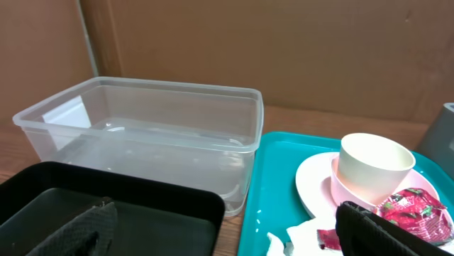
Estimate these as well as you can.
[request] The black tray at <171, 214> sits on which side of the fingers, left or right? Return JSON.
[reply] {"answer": "left"}
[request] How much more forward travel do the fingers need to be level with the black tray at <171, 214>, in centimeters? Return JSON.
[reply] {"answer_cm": 14.7}
